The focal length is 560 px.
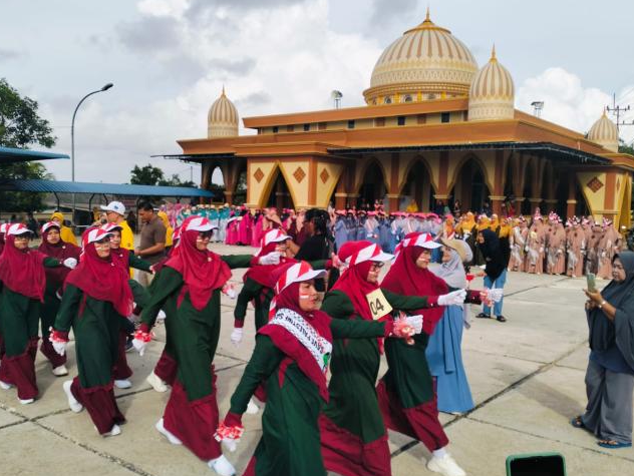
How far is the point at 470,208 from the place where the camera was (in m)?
28.3

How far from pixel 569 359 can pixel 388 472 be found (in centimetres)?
454

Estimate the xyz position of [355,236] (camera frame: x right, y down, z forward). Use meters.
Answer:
(1.25, -0.03, 18.32)

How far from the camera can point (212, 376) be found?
13.7 feet

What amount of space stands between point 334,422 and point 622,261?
8.40 feet

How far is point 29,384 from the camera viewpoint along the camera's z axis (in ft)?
16.8

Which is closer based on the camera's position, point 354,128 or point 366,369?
point 366,369

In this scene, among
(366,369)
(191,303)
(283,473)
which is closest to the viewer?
(283,473)

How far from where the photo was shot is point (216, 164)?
34.9 meters

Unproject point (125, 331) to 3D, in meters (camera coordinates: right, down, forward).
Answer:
(-2.02, 0.98, 5.89)

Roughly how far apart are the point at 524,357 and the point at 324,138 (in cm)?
2224

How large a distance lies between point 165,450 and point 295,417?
1.85 meters

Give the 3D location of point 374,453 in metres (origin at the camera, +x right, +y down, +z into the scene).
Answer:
(0.35, 1.31, 3.44)

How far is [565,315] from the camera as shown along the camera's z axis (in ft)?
32.4

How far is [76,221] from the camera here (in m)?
25.1

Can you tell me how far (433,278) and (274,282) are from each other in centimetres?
155

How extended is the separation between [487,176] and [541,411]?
19.1m

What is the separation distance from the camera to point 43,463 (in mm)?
3947

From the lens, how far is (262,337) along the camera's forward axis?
2957 millimetres

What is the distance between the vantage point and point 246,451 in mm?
4239

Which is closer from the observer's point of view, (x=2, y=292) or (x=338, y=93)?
(x=2, y=292)

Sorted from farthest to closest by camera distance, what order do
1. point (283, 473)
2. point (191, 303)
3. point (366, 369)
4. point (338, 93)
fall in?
point (338, 93) > point (191, 303) > point (366, 369) > point (283, 473)

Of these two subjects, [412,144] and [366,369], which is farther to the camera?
[412,144]
